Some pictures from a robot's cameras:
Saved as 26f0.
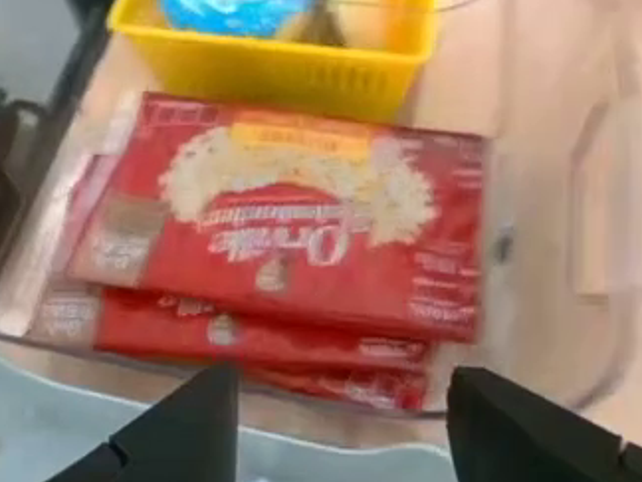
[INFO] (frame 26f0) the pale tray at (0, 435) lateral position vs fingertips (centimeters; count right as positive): -12
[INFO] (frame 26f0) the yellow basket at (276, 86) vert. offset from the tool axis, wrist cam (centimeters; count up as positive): +3
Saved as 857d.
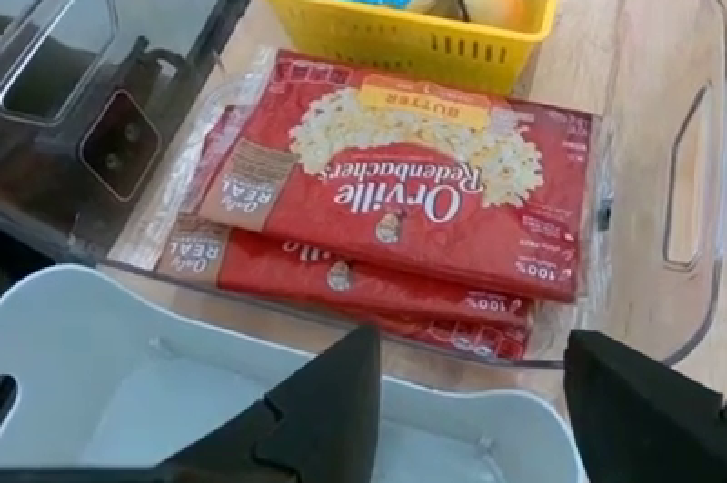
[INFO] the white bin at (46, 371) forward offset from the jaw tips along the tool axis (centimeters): 9
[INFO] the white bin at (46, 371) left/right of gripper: left
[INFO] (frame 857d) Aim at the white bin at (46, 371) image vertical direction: down
